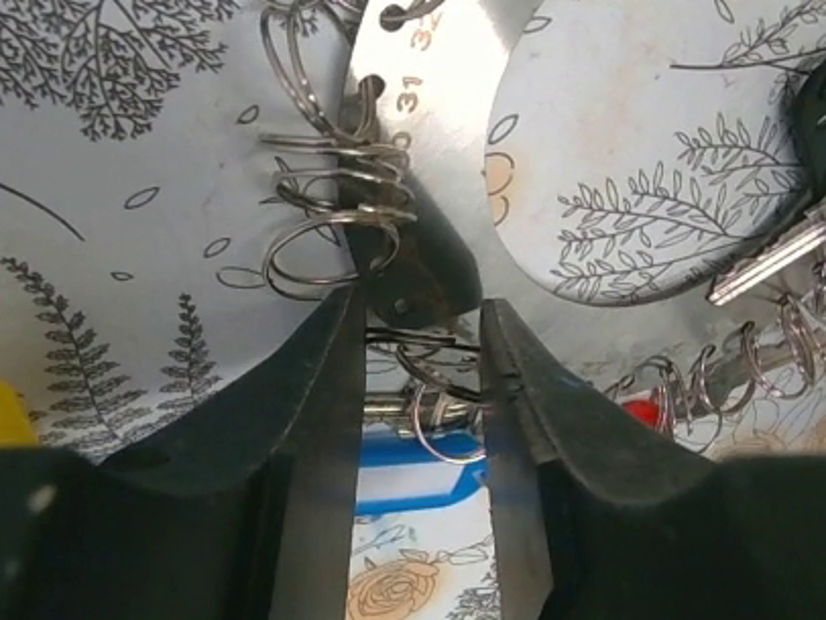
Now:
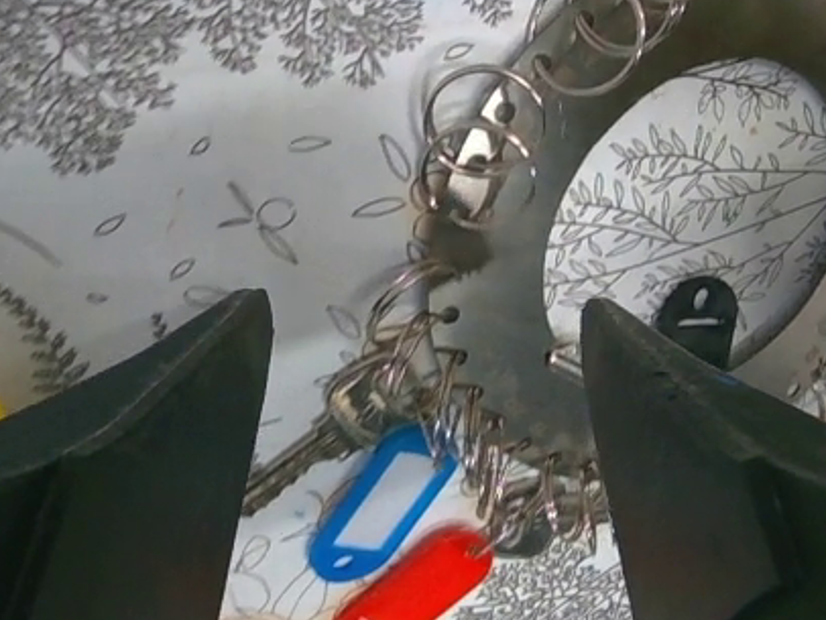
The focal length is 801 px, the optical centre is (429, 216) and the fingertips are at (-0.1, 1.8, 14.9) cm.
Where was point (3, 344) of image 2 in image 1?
[15, 322]
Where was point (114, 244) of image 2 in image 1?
[145, 219]
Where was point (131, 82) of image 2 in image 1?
[177, 40]
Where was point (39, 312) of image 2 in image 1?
[57, 289]
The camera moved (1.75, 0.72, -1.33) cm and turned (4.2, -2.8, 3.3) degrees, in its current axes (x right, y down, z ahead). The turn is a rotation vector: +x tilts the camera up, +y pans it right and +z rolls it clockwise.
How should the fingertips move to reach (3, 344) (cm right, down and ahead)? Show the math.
Match in image 1: (15, 322)
Lens distortion: small
Corrected for the turn = (15, 322) rotated by (-4.2, 2.8, -3.3) degrees = (67, 402)
Parallax in x = 67 - 3 = 64 px
Pixels from centre = 67 - 429 = -362 px
Depth = (focal length * move right - pixels from centre * move ahead) / parallax = (801 * 1.75 - (-362) * (-1.33)) / 64 = (1401.75 - 481.46) / 64 = 920.29 / 64 = 14.4 cm
Right of the camera = (x - centre x) * depth / focal length = (3 - 429) * 14.4 / 801 = -7.7 cm
Down from the camera = (y - centre y) * depth / focal length = (344 - 216) * 14.4 / 801 = 2.3 cm
Offset = (right, down, depth) - fingertips = (-7.7, 2.3, 14.4) - (-0.1, 1.8, 14.9) = (-7.6, 0.5, -0.5) cm
Between the fingers? no
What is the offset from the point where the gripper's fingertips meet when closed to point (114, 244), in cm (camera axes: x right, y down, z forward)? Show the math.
Match in image 1: (145, 219)
Lens distortion: small
Corrected for the turn = (145, 219) rotated by (-4.2, 2.8, -3.3) degrees = (190, 292)
Parallax in x = 190 - 114 = 76 px
Pixels from centre = 190 - 429 = -239 px
Depth = (focal length * move right - pixels from centre * move ahead) / parallax = (801 * 1.75 - (-239) * (-1.33)) / 76 = (1401.75 - 317.87) / 76 = 1083.88 / 76 = 14.3 cm
Right of the camera = (x - centre x) * depth / focal length = (114 - 429) * 14.3 / 801 = -5.6 cm
Down from the camera = (y - centre y) * depth / focal length = (244 - 216) * 14.3 / 801 = 0.5 cm
Offset = (right, down, depth) - fingertips = (-5.6, 0.5, 14.3) - (-0.1, 1.8, 14.9) = (-5.5, -1.3, -0.6) cm
Between the fingers? no
